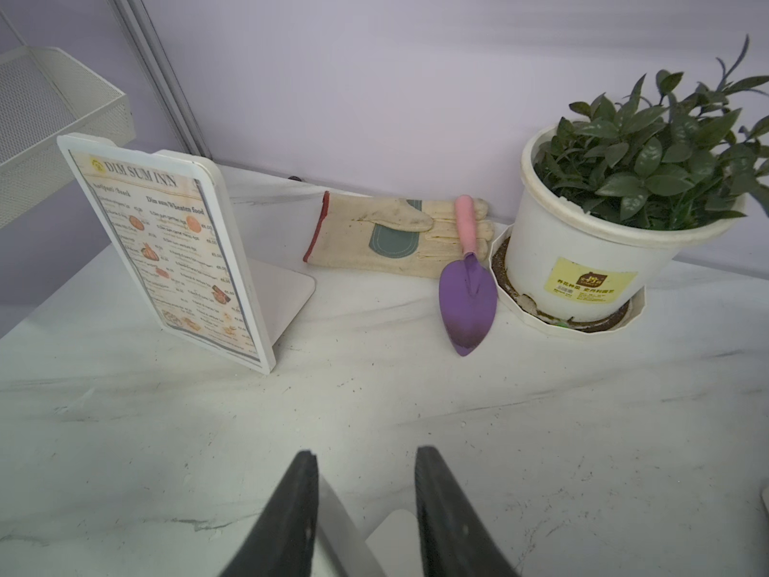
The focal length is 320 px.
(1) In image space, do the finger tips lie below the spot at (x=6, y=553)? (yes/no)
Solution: no
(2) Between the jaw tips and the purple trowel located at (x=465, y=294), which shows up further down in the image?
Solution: the jaw tips
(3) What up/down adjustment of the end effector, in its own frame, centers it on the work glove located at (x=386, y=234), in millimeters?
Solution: down 61 mm
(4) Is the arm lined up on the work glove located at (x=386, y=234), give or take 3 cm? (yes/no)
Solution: no
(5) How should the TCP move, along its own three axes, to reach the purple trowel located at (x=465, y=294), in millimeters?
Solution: right 112 mm; down 84 mm; forward 253 mm
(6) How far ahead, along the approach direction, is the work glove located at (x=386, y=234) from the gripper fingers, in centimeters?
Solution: 37.5 cm
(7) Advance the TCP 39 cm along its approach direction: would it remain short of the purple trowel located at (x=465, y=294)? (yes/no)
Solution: no
